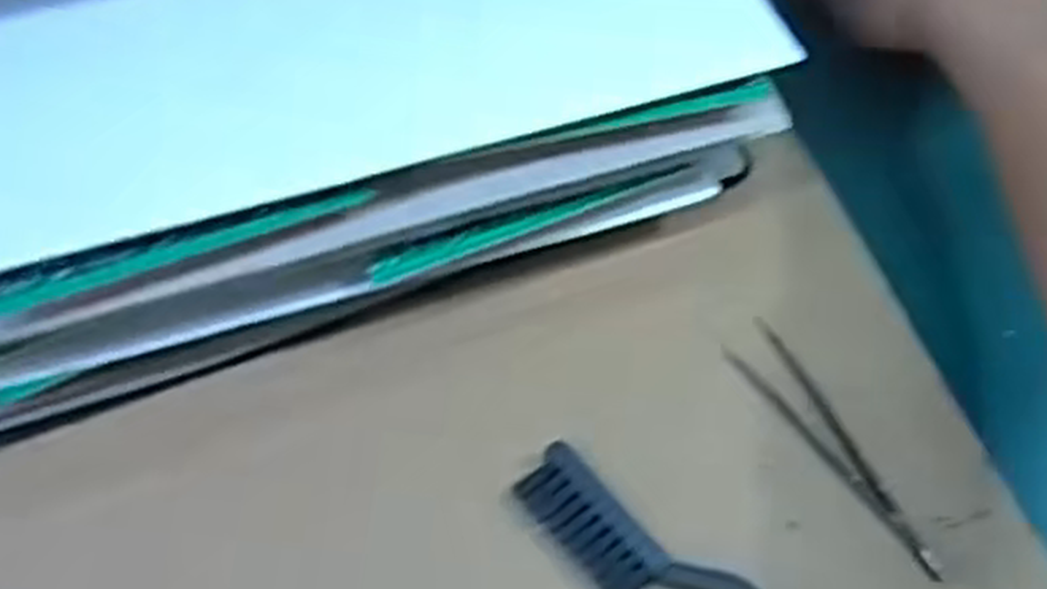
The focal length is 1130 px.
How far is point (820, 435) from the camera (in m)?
0.454
